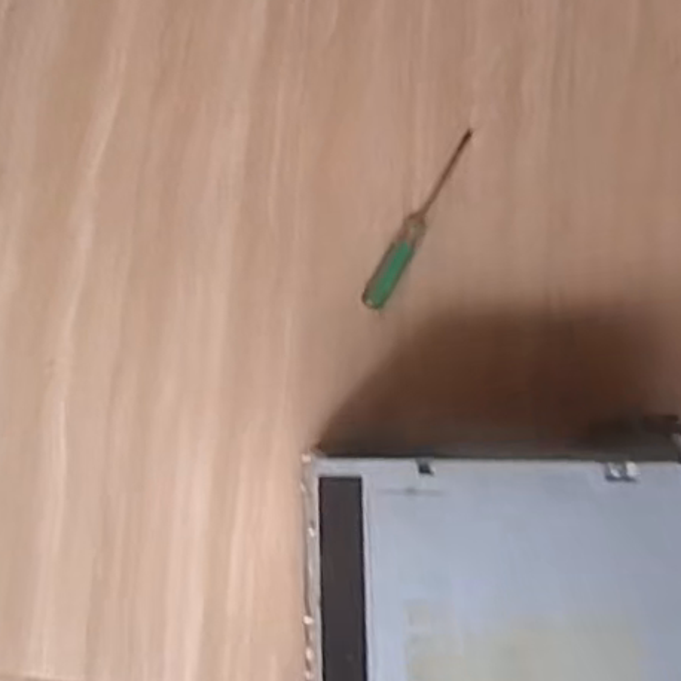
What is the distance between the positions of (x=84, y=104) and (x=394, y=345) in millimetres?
227

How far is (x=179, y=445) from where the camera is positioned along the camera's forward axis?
0.49 meters

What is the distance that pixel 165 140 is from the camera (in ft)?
1.63

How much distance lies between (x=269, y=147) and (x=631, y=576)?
0.902ft

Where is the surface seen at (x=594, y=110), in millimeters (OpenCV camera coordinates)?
(147, -137, 538)

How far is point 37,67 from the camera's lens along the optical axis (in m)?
0.49

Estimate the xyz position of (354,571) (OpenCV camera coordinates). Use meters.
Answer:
(0.003, 0.096, 0.399)

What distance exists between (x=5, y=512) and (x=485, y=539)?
0.826ft

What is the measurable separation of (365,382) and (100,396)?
147 millimetres

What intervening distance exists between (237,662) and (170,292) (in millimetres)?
202

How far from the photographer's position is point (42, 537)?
482 millimetres

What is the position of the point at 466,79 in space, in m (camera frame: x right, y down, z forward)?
(0.072, -0.152, 0.516)

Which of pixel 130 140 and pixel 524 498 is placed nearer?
pixel 524 498

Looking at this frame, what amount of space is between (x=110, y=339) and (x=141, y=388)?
0.106 ft

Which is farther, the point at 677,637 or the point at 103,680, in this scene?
the point at 103,680

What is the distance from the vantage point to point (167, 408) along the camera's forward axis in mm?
492

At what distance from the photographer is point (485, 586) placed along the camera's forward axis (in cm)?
40.9

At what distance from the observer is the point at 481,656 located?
1.329ft

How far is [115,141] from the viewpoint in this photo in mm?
492

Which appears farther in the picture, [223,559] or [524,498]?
[223,559]

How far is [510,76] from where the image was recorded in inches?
20.61
